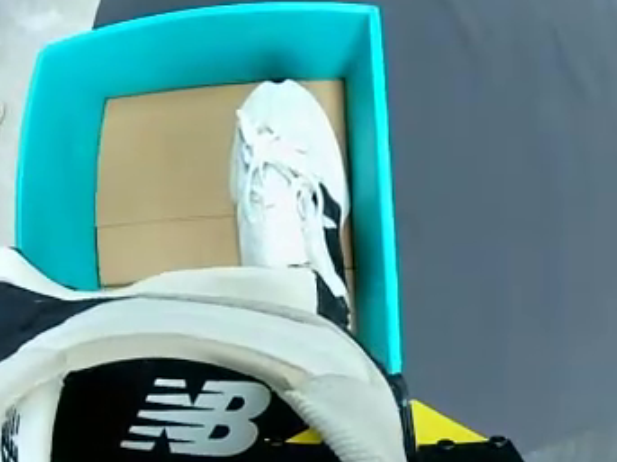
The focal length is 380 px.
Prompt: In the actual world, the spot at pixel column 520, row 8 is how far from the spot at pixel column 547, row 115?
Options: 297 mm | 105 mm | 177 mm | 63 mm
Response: 177 mm

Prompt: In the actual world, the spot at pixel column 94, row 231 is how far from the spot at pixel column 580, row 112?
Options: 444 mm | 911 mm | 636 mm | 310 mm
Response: 636 mm

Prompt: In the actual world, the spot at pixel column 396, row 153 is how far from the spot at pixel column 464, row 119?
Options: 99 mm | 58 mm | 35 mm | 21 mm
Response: 99 mm

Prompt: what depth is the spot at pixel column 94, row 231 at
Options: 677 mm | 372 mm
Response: 372 mm

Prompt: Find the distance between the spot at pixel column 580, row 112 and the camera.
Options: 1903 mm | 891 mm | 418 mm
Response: 418 mm

